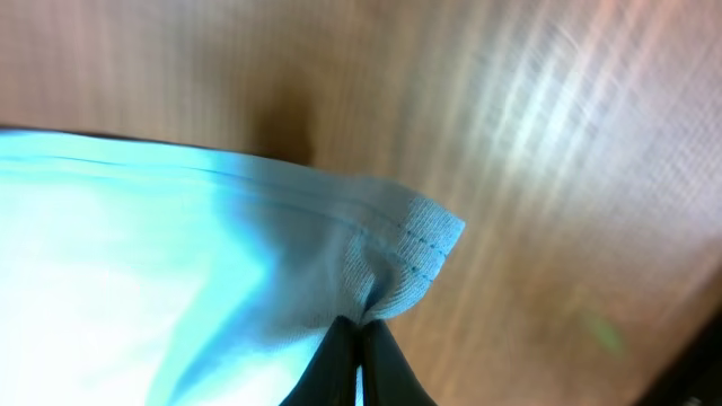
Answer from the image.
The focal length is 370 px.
How far is the spot at (218, 71) from me, looking through this camera, in cm? Leave out the unit.

12.4

Of the spot at (75, 36) and the spot at (124, 282), which lies nearer to the camera?

spot at (75, 36)

Next, the distance between the spot at (124, 282) and the spot at (702, 78). Use cm. Leave out the unit.

24.2

How long would a straight line from the spot at (218, 71) to the spot at (525, 256) be, in cm? Leave out the unit.

15.0

need distance the spot at (220, 206) to the spot at (514, 306)
Use cm. Leave out the unit.

14.7

